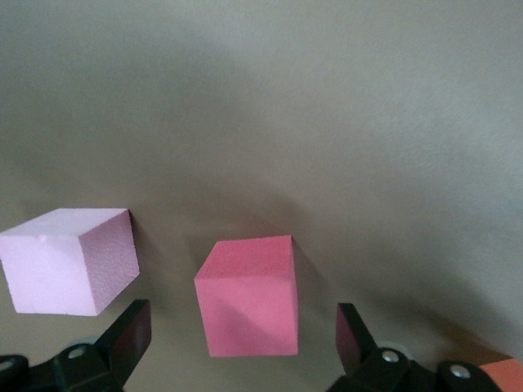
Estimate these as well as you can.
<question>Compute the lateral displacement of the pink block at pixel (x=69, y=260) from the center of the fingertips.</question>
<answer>The left-right offset of the pink block at pixel (x=69, y=260) with respect to the end effector is 11.4 cm left.</answer>
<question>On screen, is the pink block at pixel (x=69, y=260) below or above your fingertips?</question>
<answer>In the frame, the pink block at pixel (x=69, y=260) is above the fingertips.</answer>
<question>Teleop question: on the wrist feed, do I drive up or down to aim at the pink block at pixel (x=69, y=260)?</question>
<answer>In the camera picture, the vertical way to aim at the pink block at pixel (x=69, y=260) is up.</answer>
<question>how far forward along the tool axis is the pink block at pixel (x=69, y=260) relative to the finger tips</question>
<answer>The fingertips would come level with the pink block at pixel (x=69, y=260) after a forward move of 3.8 cm.</answer>
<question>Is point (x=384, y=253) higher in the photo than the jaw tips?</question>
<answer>Yes.</answer>
